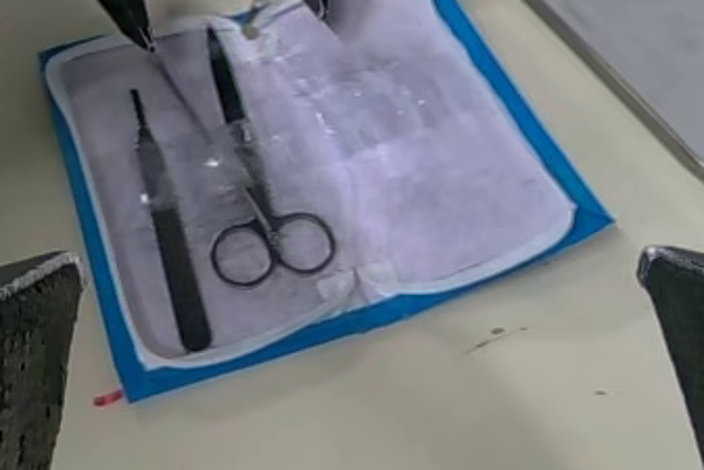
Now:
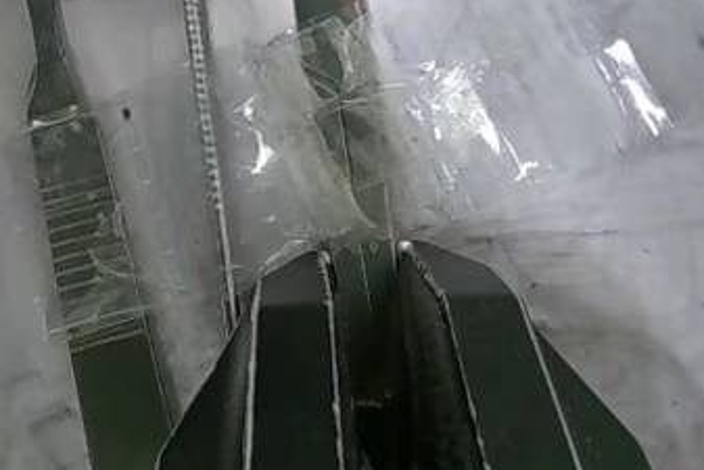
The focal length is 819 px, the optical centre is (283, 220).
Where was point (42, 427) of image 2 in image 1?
[140, 232]
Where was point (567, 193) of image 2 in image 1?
[312, 170]
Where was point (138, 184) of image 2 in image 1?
[174, 163]
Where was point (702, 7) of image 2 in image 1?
[362, 121]
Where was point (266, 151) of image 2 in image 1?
[216, 154]
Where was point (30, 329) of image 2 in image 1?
[136, 203]
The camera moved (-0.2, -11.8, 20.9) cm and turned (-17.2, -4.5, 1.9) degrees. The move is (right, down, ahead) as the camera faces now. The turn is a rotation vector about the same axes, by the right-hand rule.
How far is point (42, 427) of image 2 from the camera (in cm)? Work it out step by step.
In image 1: (140, 232)
Lens distortion: small
Corrected for the turn = (140, 232) rotated by (17.2, 4.5, -1.9) degrees = (198, -15)
Parallax in y = -15 - 427 = -442 px
Pixels from centre = -15 - 220 = -235 px
Depth = (focal length * move down - pixels from centre * move ahead) / parallax = (819 * (-11.8) - (-235) * 20.9) / (-442) = (-9664.2 - (-4911.5)) / (-442) = -4752.7 / (-442) = 10.8 cm
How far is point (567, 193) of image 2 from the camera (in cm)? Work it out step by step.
In image 1: (312, 170)
Lens distortion: small
Corrected for the turn = (312, 170) rotated by (17.2, 4.5, -1.9) degrees = (375, -93)
Parallax in y = -93 - 193 = -286 px
Pixels from centre = -93 - 220 = -313 px
Depth = (focal length * move down - pixels from centre * move ahead) / parallax = (819 * (-11.8) - (-313) * 20.9) / (-286) = (-9664.2 - (-6541.7)) / (-286) = -3122.5 / (-286) = 10.9 cm
